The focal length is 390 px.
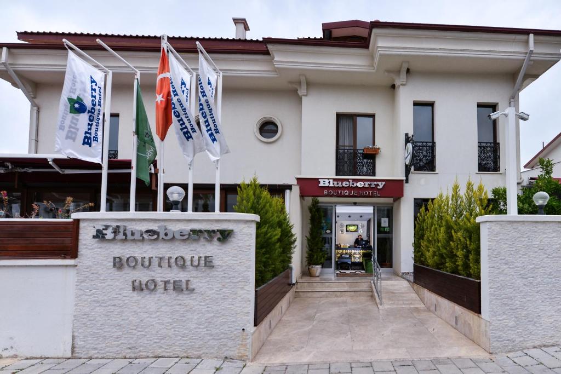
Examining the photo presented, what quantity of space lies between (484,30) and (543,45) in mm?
1831

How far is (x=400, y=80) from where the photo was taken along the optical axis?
11.5 meters

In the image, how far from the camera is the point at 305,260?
1225 centimetres

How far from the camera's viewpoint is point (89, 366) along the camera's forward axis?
18.2 feet

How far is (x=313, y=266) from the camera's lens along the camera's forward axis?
38.3ft

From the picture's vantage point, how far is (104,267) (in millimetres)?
5996

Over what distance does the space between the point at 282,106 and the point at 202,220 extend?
290 inches

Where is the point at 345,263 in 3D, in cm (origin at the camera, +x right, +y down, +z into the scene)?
(213, 248, 1256)

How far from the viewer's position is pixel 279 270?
8.58 m

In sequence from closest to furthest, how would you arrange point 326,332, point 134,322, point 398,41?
point 134,322 → point 326,332 → point 398,41

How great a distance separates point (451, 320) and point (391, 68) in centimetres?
724

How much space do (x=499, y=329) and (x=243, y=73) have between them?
929 centimetres

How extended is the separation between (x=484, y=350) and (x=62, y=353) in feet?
21.6

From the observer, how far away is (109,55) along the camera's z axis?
11555 mm

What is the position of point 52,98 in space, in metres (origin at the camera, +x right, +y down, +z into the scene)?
(-7.28, -2.82, 12.34)

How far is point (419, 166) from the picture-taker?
1173 cm

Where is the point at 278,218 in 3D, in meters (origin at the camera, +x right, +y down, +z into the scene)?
(-0.04, 0.70, 8.50)

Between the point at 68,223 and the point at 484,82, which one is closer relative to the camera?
the point at 68,223

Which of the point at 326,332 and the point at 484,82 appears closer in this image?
the point at 326,332

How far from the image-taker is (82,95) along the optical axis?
6352mm

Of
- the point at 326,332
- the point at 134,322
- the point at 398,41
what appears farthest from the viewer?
the point at 398,41

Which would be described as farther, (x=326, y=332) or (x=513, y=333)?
(x=326, y=332)

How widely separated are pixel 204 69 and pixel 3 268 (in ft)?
14.6
